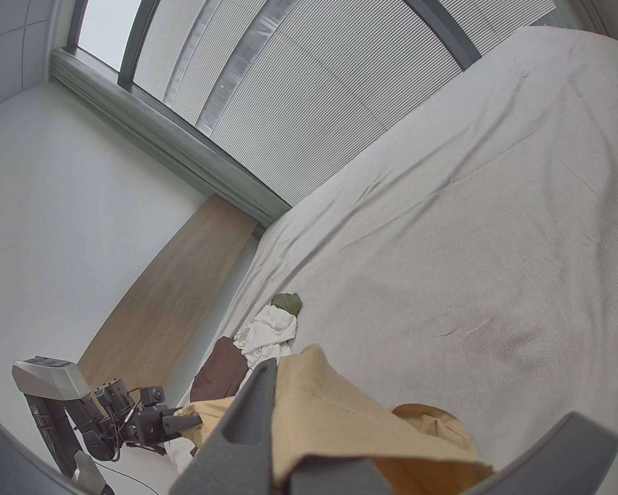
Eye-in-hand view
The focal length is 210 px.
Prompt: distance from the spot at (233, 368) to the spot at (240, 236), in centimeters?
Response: 97.2 centimeters

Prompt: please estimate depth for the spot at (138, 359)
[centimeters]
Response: 68.4 centimeters

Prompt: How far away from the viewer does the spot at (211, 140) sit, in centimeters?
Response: 127.4 centimeters

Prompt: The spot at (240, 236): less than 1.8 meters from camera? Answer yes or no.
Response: Yes

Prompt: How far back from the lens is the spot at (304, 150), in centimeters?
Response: 122.4 centimeters

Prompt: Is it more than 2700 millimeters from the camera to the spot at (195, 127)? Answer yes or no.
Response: No

